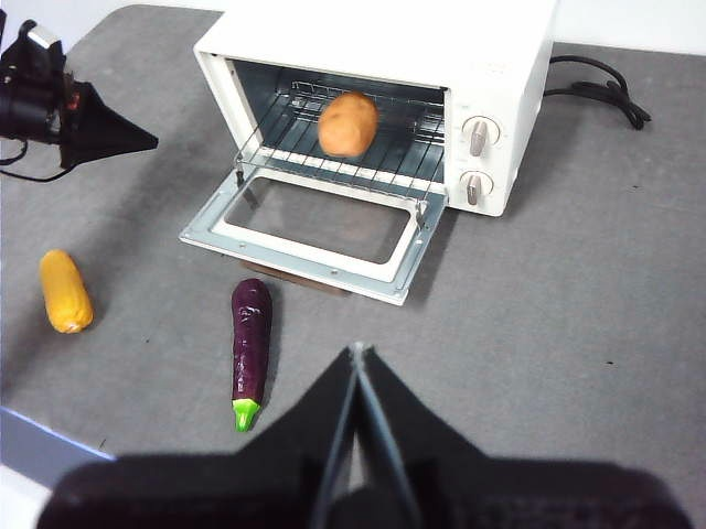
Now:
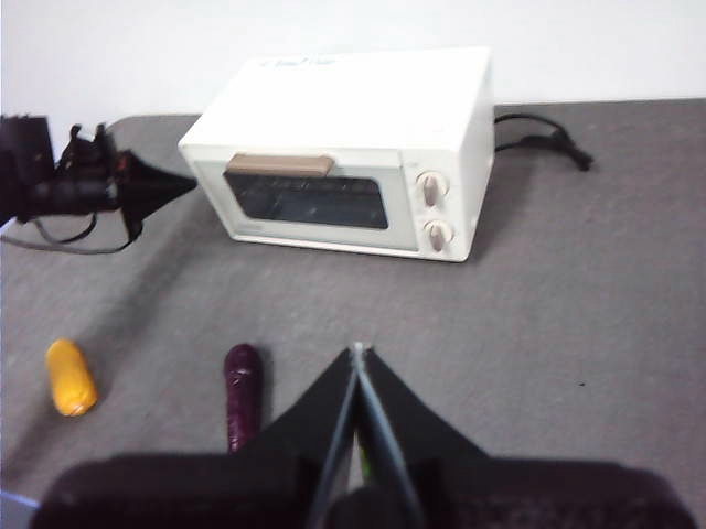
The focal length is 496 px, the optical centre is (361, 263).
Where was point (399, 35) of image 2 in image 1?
out of view
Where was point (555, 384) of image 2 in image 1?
[580, 359]
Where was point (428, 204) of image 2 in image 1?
[473, 152]
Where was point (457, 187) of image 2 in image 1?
[508, 137]
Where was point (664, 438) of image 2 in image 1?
[688, 428]
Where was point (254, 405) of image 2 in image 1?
[261, 345]
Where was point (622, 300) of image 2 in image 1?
[662, 278]
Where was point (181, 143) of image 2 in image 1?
[196, 48]
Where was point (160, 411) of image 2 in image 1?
[160, 339]
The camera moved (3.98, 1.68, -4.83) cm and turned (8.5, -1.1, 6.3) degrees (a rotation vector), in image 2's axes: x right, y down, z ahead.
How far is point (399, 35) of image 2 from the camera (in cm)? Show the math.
In image 1: out of view, so can't triangulate
Depth: about 85.2 cm
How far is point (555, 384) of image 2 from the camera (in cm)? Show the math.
In image 1: (580, 359)
Lens distortion: small
Corrected for the turn = (580, 359) rotated by (-8.5, 1.1, -6.3) degrees = (614, 412)
Shift in x = 614 - 555 = 59 px
Pixels from centre = 614 - 361 = 253 px
Depth = (focal length * move right - pixels from centre * move ahead) / shift = (496 * 3.98 - 253 * (-4.83)) / 59 = (1974.08 - (-1221.99)) / 59 = 3196.07 / 59 = 54.2 cm
